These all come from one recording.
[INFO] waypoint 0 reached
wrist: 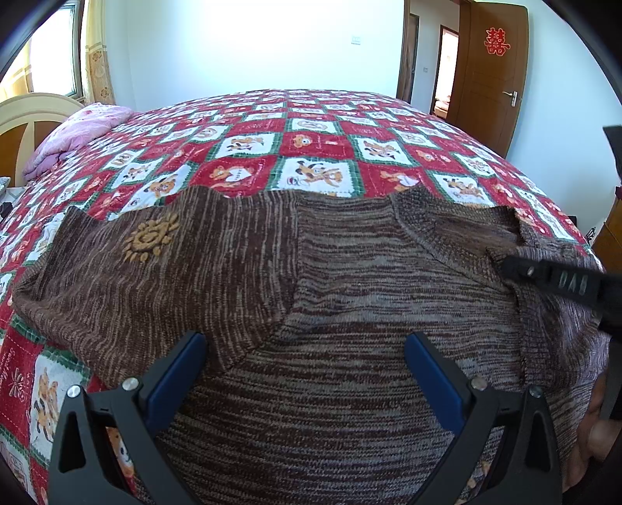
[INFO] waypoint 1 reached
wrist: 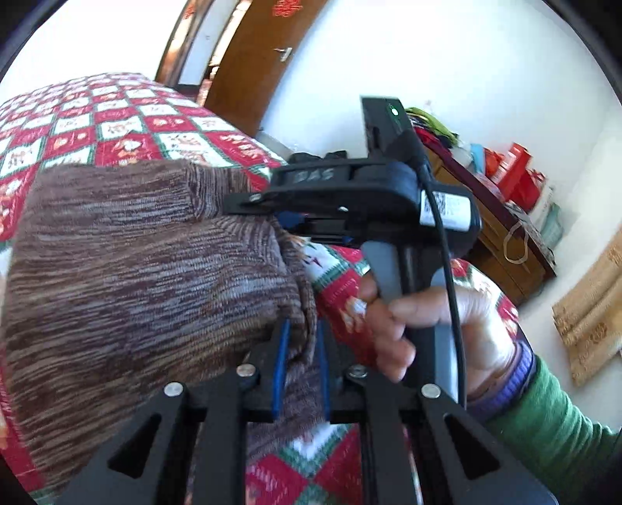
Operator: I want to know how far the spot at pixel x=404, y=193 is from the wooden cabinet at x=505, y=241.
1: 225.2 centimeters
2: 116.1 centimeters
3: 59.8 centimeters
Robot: 2
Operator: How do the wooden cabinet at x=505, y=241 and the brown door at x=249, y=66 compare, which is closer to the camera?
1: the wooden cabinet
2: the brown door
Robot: 1
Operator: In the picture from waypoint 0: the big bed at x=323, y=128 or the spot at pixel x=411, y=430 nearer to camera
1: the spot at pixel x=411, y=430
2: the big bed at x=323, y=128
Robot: 1
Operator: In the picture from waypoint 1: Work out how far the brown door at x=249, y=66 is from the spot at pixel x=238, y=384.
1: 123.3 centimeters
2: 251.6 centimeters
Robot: 2
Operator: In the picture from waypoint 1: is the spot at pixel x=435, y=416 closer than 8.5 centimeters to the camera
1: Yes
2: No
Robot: 1
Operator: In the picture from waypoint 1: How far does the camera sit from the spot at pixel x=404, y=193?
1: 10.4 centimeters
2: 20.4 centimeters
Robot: 1
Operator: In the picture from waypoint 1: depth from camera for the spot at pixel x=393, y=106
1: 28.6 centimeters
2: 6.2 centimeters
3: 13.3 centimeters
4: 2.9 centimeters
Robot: 3
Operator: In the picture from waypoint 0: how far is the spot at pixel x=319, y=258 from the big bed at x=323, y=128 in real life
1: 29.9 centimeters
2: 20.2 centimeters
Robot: 1
